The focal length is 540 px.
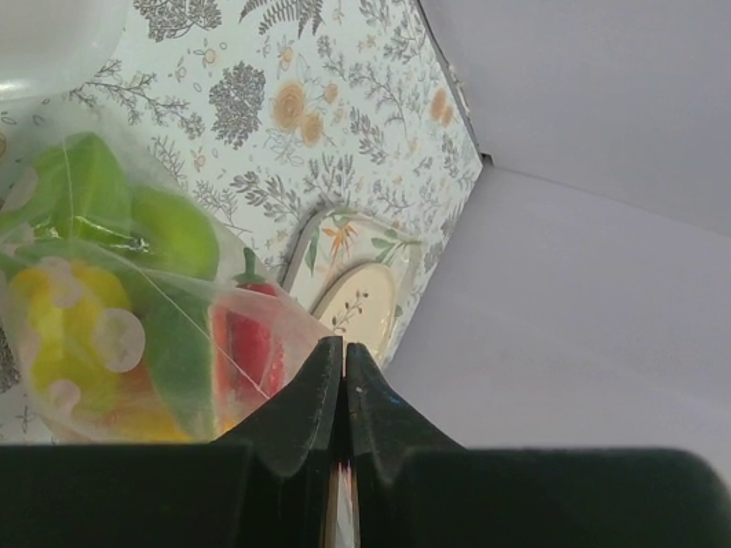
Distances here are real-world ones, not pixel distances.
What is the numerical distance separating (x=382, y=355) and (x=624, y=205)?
45.5 centimetres

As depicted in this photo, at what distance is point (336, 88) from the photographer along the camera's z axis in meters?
0.497

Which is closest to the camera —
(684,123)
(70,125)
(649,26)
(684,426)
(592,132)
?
(70,125)

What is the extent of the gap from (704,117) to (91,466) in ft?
2.242

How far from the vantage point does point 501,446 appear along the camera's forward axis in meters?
0.841

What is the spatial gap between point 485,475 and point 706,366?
892 mm

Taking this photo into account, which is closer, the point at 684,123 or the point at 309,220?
the point at 309,220

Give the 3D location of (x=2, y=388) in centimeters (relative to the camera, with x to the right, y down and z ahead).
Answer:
(-22.4, 7.1, 32.1)

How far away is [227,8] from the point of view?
363 millimetres

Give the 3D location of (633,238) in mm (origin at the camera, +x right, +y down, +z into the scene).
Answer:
(419, -54, 853)

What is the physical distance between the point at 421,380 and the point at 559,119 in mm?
455

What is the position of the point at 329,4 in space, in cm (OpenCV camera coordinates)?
(-3.0, -22.2, 44.8)

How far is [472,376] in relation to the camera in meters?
0.881

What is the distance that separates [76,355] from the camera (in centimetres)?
22.3

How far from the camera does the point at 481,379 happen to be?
876 mm

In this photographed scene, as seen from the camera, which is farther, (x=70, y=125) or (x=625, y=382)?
(x=625, y=382)

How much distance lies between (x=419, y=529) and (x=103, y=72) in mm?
341

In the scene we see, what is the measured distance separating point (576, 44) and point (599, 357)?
47.2 cm

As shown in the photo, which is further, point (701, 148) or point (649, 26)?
point (701, 148)

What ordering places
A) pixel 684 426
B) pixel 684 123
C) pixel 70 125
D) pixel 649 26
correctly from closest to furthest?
1. pixel 70 125
2. pixel 649 26
3. pixel 684 123
4. pixel 684 426

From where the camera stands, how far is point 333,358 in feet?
0.405

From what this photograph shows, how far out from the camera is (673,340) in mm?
798

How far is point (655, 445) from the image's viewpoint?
0.771m
